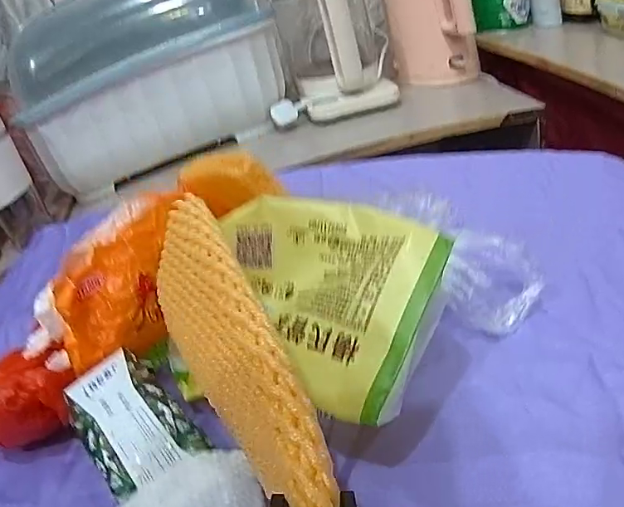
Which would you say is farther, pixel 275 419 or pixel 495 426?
pixel 495 426

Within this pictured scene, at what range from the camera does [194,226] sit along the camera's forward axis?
0.170 metres

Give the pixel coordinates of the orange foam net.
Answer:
(236, 342)

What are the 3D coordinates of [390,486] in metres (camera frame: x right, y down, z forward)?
(0.037, 0.107, 0.220)

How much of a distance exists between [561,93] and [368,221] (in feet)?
2.036

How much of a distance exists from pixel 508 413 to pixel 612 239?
0.188 metres

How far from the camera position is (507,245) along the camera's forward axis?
11.62 inches

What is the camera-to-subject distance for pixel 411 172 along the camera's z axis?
1.564 ft

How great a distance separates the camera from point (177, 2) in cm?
67.6

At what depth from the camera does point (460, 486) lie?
0.212m

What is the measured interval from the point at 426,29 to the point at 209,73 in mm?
335

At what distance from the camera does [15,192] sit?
0.620 meters

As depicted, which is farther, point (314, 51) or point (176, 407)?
point (314, 51)

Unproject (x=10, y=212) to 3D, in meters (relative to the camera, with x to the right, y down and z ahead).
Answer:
(-0.416, -0.080, 0.633)

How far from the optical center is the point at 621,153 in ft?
2.065

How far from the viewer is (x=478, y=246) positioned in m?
0.297

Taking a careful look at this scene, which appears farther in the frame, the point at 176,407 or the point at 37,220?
the point at 37,220
